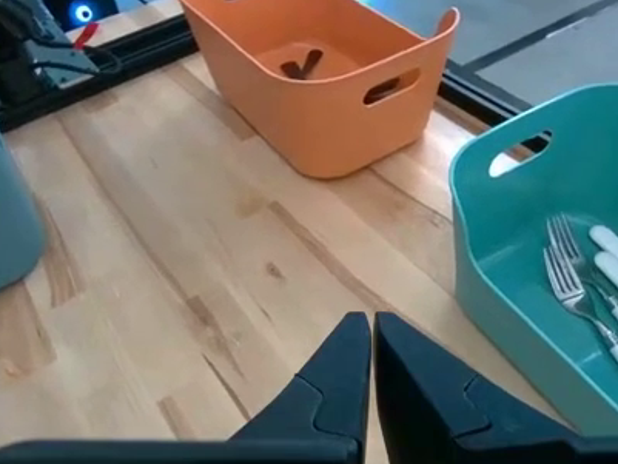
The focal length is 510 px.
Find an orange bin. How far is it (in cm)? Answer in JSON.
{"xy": [339, 116], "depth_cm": 41.0}
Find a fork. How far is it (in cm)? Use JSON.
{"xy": [566, 284], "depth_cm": 37.9}
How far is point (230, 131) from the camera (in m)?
0.541
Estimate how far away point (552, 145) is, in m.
0.363
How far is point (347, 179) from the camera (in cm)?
48.0
